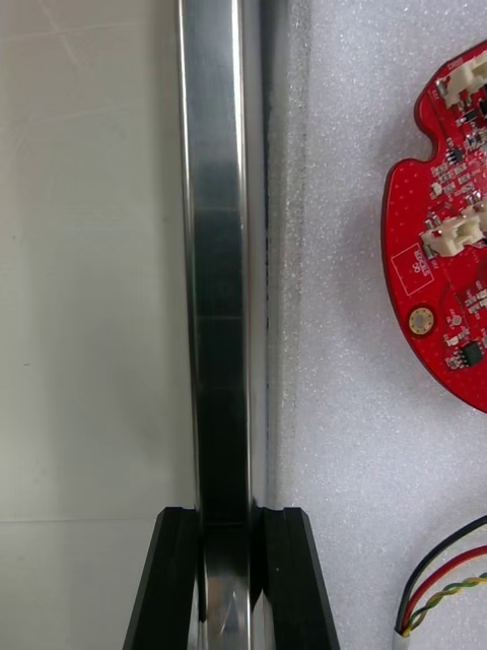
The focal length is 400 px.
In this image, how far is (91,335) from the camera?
0.338ft

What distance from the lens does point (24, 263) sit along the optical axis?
9.9 centimetres

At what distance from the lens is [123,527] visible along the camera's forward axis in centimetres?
11.5

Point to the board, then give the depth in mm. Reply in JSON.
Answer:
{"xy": [447, 253], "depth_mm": 84}

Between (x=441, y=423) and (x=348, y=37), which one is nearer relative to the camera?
(x=348, y=37)

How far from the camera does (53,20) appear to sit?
87 millimetres

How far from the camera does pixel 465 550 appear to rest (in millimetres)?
117

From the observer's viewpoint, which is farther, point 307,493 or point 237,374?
point 307,493

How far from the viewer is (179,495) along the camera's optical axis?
11.3 centimetres

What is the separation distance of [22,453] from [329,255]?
9.8cm

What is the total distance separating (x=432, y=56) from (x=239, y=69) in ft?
0.16

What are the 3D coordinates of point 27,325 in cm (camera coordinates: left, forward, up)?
(5.3, 10.2, 0.0)

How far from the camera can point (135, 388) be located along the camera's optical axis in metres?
0.11

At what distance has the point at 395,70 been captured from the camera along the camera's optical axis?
0.295ft

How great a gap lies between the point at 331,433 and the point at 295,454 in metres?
0.01

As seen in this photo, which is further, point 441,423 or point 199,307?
point 441,423

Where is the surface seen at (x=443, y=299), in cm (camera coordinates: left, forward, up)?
(-4.5, 8.7, 0.6)

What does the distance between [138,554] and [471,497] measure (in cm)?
9.8
